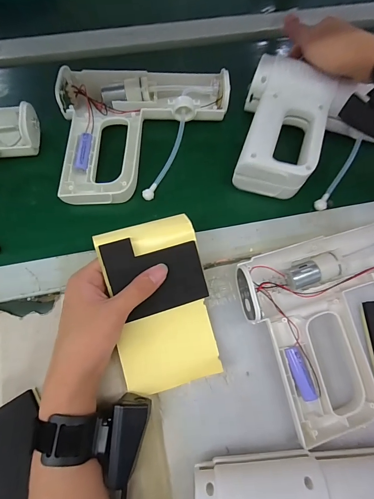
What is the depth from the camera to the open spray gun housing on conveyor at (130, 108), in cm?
38.2
